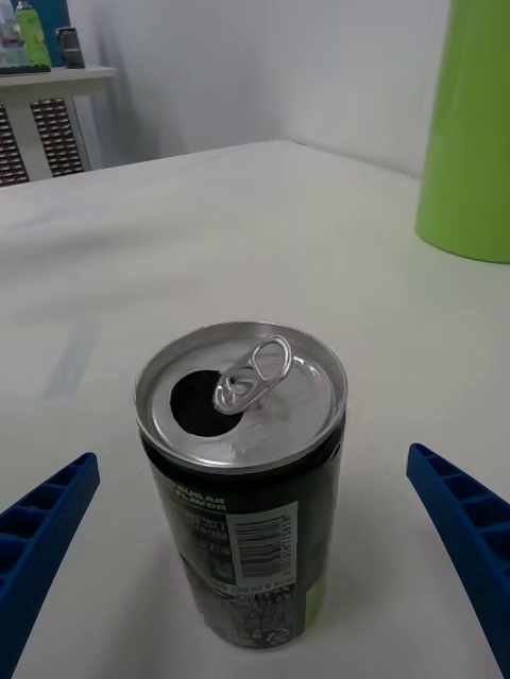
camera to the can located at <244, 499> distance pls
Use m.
Approx. 0.089 m.

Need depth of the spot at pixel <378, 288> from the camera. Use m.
Approx. 0.341 m.

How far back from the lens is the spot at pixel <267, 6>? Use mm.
Approx. 730 mm.

